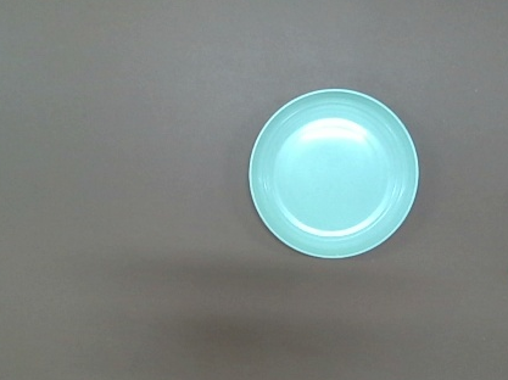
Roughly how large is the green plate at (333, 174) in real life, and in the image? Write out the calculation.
Physical size: about 19.8 cm
Edge pixels: (249, 173), (418, 173)
Apparent size = 418 - 249 = 169 px
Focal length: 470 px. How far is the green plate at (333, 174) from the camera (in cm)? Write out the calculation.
Depth = focal length * physical size / apparent size = 470 * 19.8 / 169 = 55.1 cm
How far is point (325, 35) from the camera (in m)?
0.56
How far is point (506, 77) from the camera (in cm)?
56.0
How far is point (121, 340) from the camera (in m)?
0.61
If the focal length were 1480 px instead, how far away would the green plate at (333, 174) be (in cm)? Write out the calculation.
Depth = focal length * physical size / apparent size = 1480 * 19.8 / 169 = 173.4 cm
